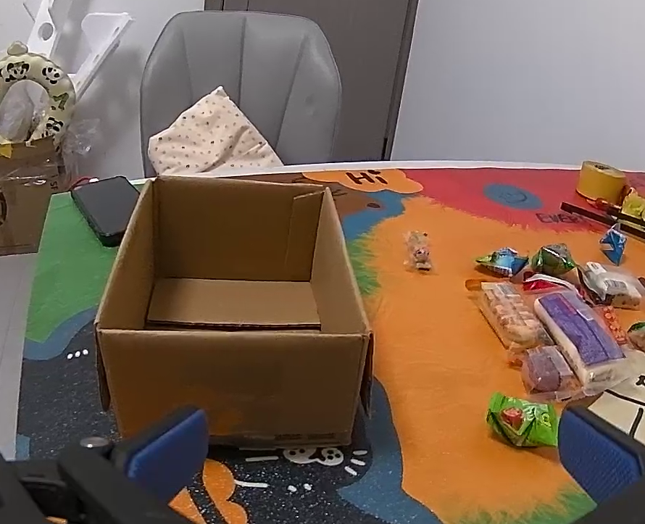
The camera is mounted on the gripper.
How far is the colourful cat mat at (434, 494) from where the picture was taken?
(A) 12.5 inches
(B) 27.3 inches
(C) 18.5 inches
A
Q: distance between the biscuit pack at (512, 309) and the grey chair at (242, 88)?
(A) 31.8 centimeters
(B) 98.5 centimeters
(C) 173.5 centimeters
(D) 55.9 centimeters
B
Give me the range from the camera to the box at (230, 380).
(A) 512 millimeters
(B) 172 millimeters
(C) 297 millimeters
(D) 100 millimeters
C
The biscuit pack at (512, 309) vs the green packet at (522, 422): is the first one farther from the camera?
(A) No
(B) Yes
B
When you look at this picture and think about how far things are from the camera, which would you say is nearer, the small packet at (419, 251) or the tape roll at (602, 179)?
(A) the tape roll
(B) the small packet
B
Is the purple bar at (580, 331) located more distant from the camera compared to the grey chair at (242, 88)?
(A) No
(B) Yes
A
